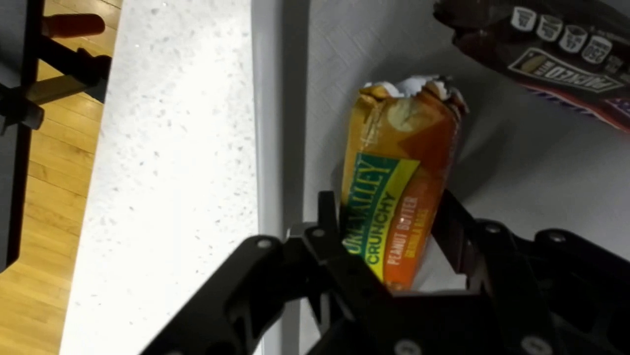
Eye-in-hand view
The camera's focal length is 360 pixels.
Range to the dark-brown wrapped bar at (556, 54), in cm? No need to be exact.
About 12 cm from the camera.
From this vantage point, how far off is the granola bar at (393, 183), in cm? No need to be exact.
I'd estimate 14 cm.
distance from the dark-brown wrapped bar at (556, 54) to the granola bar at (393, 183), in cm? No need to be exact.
About 7 cm.
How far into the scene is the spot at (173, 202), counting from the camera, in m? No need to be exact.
I'd say 0.19 m.
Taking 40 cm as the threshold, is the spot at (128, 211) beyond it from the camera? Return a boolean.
false
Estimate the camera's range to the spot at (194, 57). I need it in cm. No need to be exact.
16 cm.
